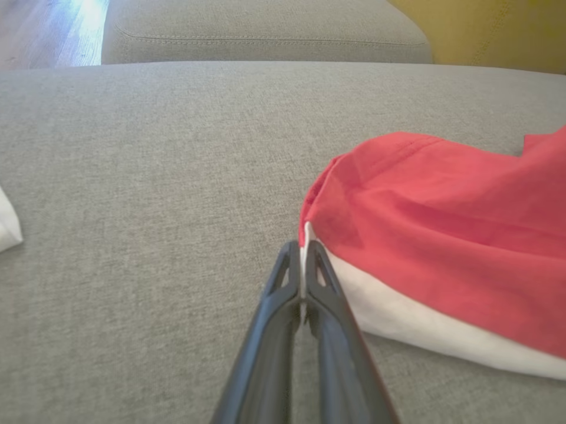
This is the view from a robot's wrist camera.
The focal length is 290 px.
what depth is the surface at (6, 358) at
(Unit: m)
0.093 m.
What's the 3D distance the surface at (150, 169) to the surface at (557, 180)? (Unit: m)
0.186 m.
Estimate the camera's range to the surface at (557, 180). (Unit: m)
0.107 m.
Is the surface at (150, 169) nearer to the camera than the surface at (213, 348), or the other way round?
The surface at (213, 348).
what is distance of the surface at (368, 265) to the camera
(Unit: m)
0.111 m.
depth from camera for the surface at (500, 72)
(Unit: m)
0.330 m.
